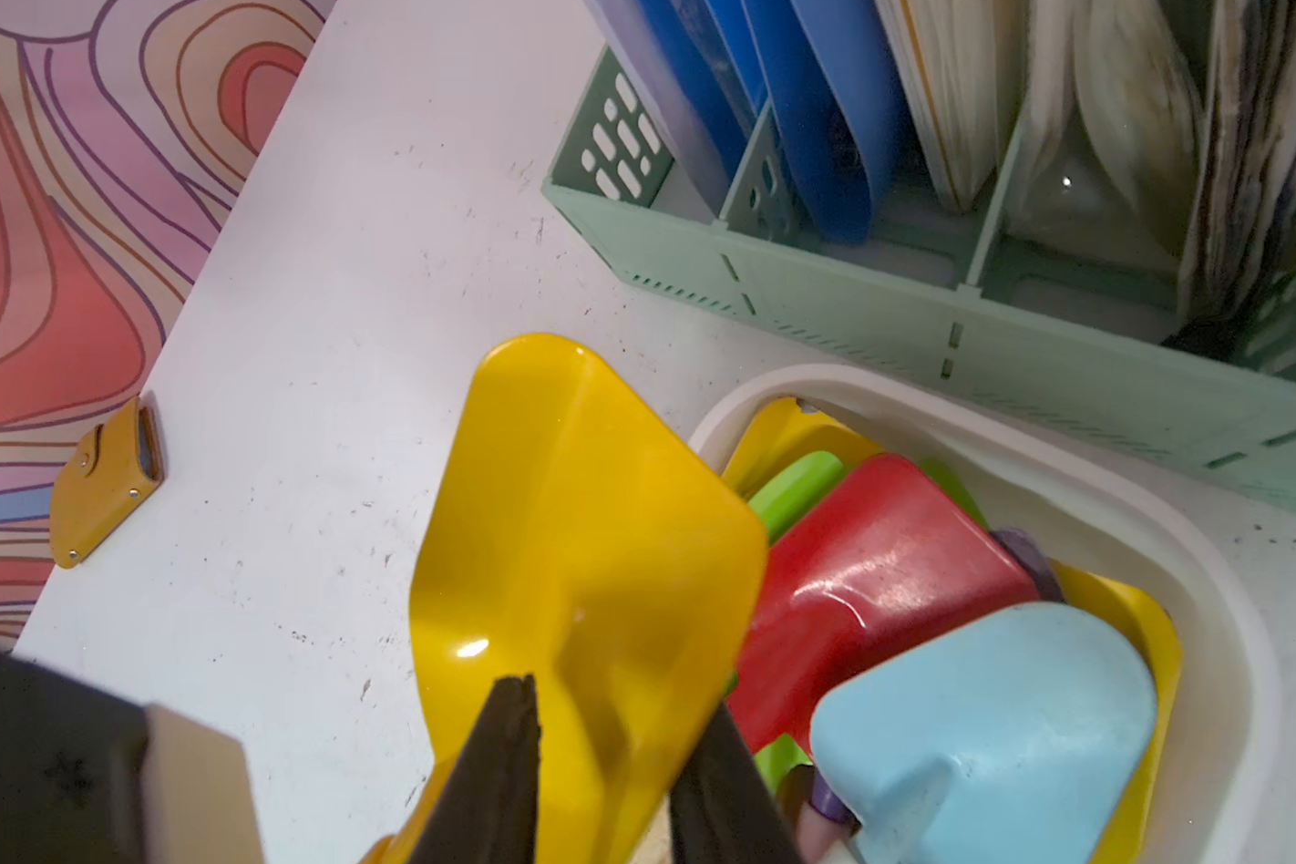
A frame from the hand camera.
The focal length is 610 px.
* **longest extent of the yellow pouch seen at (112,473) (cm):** 10.9
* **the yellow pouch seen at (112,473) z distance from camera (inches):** 17.9
